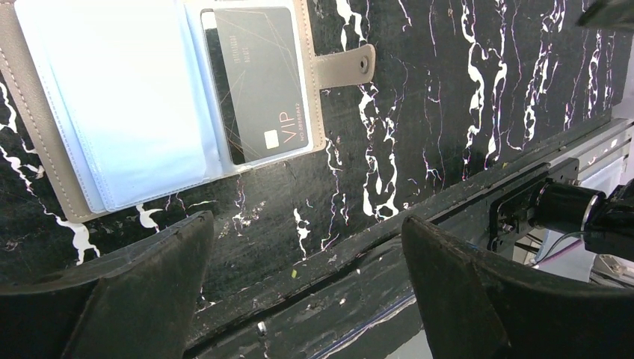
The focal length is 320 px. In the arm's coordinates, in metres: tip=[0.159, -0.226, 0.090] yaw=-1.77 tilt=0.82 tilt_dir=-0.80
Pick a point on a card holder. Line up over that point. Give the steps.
Card holder: pixel (128, 134)
Spot straight below the gripper: (246, 185)
Offset right in the picture ≈ -0.065 m
Offset up in the picture ≈ 0.039 m
Picture right, in the arm's axes = (cos(yaw), sin(yaw)) = (cos(-1.77), sin(-1.77)) = (-0.198, -0.980)
Picture up, in the arm's axes = (-sin(yaw), cos(yaw)) = (0.980, -0.198)
Move = offset right · picture right + offset up · picture up = -0.065 · (-0.198, -0.980) + 0.039 · (0.980, -0.198) = (0.051, 0.056) m
Target = tip + move = (0.159, -0.226) + (0.051, 0.056) = (0.210, -0.170) m
Length of the move = √(0.051² + 0.056²) = 0.076 m
Lined up before the move (within 0.02 m)? 0.076 ≥ 0.02, so no
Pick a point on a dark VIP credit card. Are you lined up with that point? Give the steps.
Dark VIP credit card: pixel (250, 37)
Spot straight below the gripper: (246, 185)
Offset right in the picture ≈ 0.002 m
Offset up in the picture ≈ 0.090 m
Picture right, in the arm's axes = (cos(yaw), sin(yaw)) = (cos(-1.77), sin(-1.77)) = (-0.198, -0.980)
Picture up, in the arm's axes = (-sin(yaw), cos(yaw)) = (0.980, -0.198)
Move = offset right · picture right + offset up · picture up = 0.002 · (-0.198, -0.980) + 0.090 · (0.980, -0.198) = (0.088, -0.020) m
Target = tip + move = (0.159, -0.226) + (0.088, -0.020) = (0.247, -0.246) m
Length of the move = √(0.088² + (-0.020)²) = 0.090 m
Lined up (within 0.02 m)? 0.090 ≥ 0.02, so no
